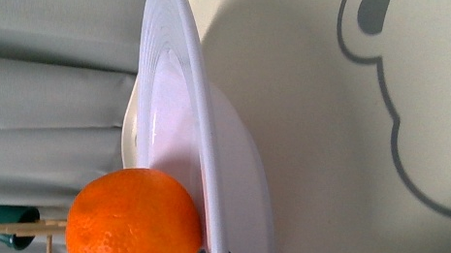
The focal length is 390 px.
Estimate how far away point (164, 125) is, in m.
0.220
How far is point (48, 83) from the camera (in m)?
0.387
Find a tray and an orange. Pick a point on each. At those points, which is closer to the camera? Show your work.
Tray: at (365, 179), depth ≈ 11.7 cm
Orange: at (133, 232), depth ≈ 14.5 cm
Comparison: 11.7 < 14.5
Closer to the camera: tray
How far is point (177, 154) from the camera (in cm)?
20.5
